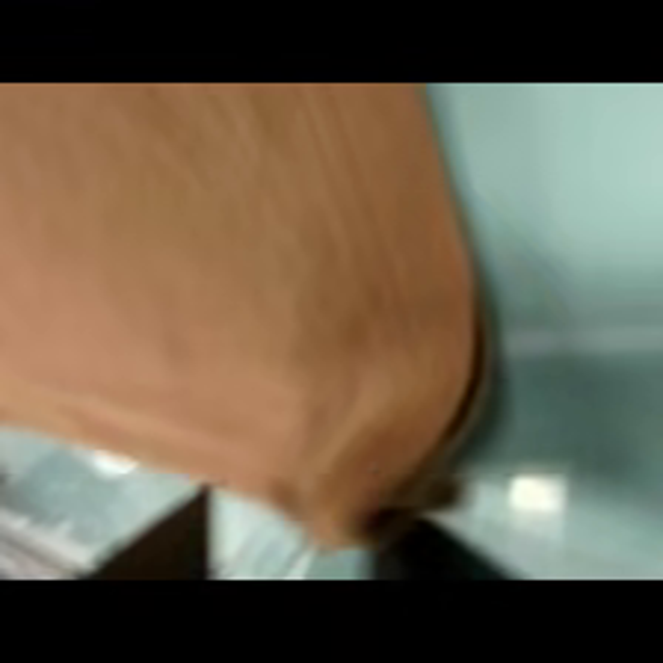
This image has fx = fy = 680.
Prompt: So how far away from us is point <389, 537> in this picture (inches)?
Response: 6.3 inches

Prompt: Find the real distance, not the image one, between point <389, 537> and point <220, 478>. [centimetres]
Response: 9.0 centimetres

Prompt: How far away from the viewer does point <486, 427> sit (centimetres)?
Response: 14.2 centimetres

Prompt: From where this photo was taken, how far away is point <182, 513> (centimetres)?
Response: 16.6 centimetres

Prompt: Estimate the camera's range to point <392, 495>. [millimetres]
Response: 171 millimetres

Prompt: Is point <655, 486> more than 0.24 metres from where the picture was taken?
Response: No

